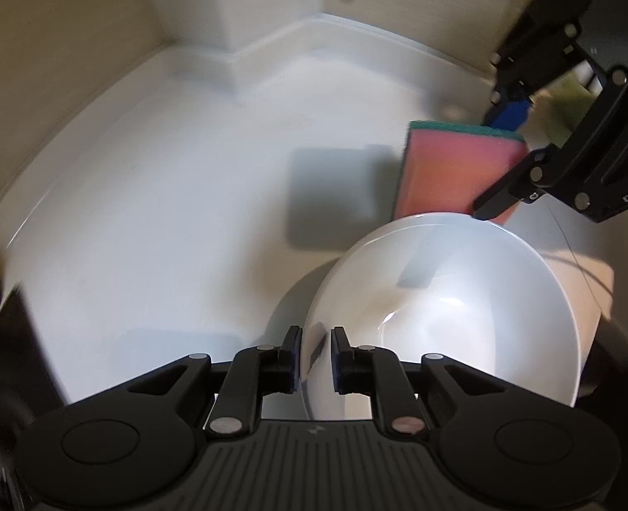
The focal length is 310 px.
Input: Camera distance of pixel (70,291)? Use centimeters.
Output: About 26.7 cm.
Input: Work out whether pixel (443,232) or pixel (217,79) is the more distant one.
Output: Pixel (217,79).
Input: closest to cam between pixel (100,51) and pixel (528,336)?
Output: Pixel (528,336).
Input: Say the depth of pixel (213,319). Use centimeters.
Output: About 25.0 cm.
